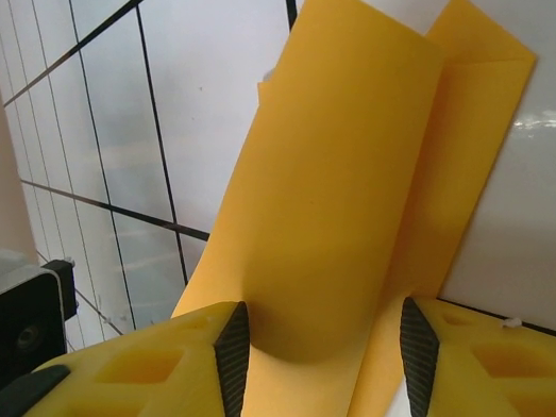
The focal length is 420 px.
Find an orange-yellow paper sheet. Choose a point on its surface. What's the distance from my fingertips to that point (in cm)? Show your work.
Where the fingertips would meet: pixel (325, 321), depth ~ 9.3 cm
Orange-yellow paper sheet: pixel (303, 236), depth ~ 9.0 cm
Ahead = object depth - fingertip depth = 9.0 - 9.3 = -0.3 cm
Right of the fingertips ~ -0.5 cm
Down from the fingertips ~ -1.9 cm
Total distance = sqrt(ahead**2 + right**2 + down**2) = sqrt((-0.3)**2 + (-0.5)**2 + (-1.9)**2) = 2.0 cm
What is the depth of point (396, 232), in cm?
8.8
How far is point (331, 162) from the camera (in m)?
0.084
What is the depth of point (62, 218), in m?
0.392
